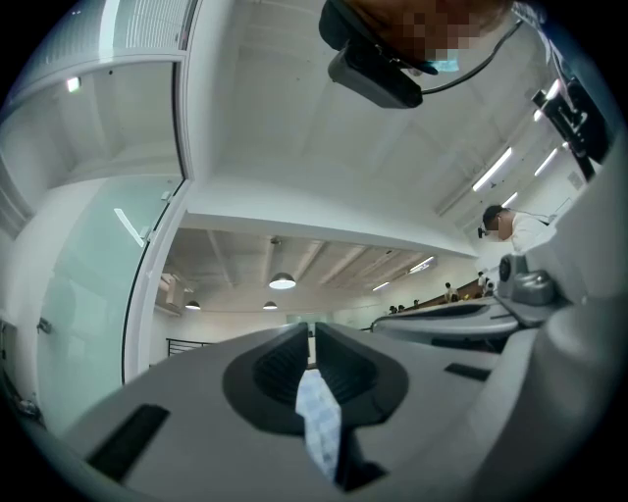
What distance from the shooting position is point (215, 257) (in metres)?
3.72

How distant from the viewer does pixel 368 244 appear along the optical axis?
71.17 inches

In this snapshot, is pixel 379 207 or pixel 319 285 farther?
pixel 319 285

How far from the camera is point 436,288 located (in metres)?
5.11

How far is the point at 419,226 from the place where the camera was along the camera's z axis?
2.40 metres

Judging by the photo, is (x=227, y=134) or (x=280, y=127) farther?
(x=280, y=127)

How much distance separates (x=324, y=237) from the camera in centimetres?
154.8

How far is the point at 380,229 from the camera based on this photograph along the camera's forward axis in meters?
1.78

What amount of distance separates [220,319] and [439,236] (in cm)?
711.5

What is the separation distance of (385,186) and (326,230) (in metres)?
2.02

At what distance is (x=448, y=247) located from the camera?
2.59 metres

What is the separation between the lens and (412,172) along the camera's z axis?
2527 mm

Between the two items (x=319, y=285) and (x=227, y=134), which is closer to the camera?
(x=227, y=134)

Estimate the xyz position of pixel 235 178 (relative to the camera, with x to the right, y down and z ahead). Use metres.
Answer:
(-0.835, -0.765, 1.371)

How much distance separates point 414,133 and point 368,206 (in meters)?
1.68

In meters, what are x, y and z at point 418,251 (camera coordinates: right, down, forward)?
(1.803, 0.010, 2.272)

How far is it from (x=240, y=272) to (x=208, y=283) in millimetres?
1553

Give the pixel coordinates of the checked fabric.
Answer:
(319, 424)
